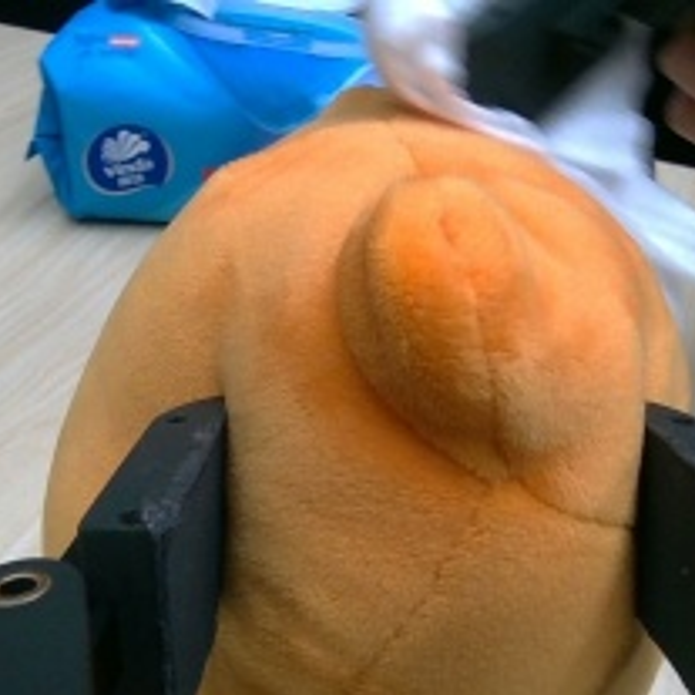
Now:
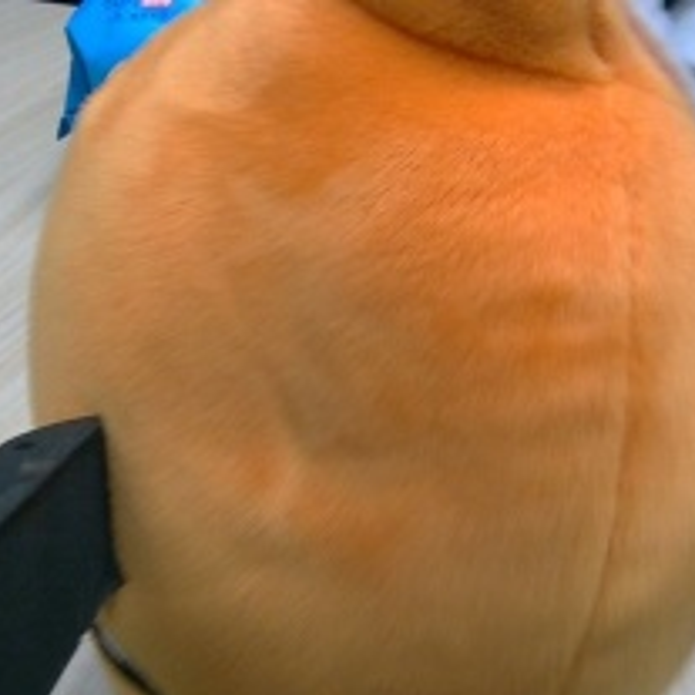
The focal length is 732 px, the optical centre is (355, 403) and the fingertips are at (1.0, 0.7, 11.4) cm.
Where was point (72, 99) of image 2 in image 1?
[40, 125]
